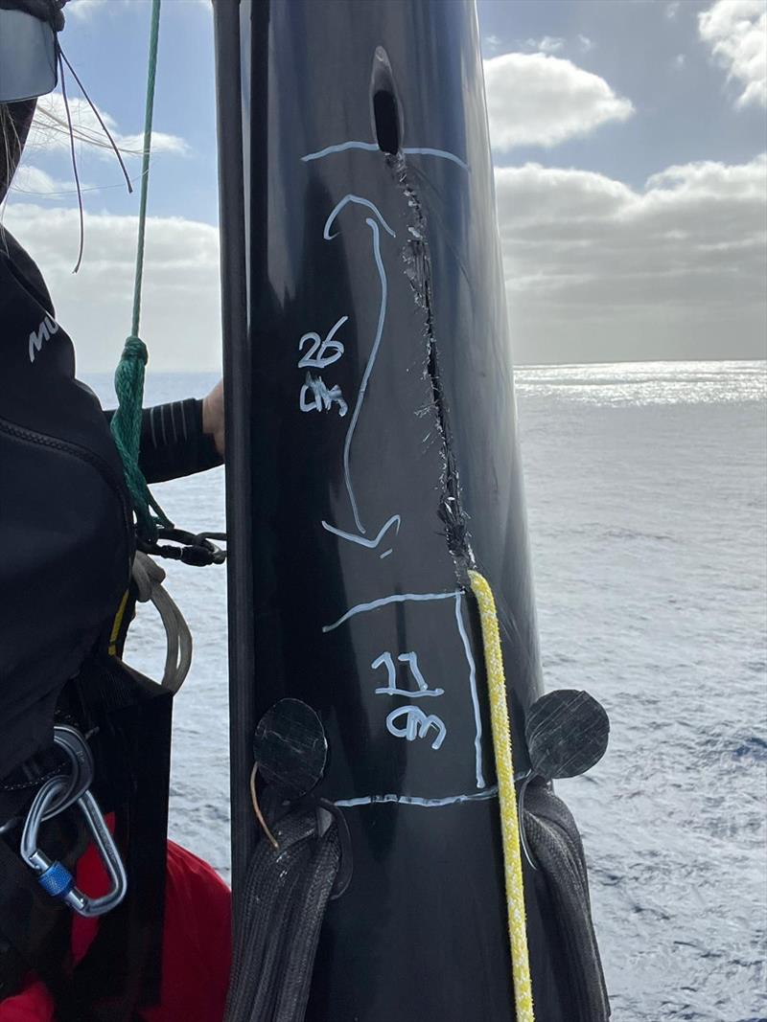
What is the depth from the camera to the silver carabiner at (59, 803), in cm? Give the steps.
Opposite edges: (55, 725), (109, 912)
Real size across the line of sight ≈ 18.2 cm
Size in pixels = √((109 − 55)² + (912 − 725)²) = 195 px
Focal length ≈ 890 px
Depth = focal length × real size / size in pixels = 890 × 18.2 / 195 = 83.1 cm
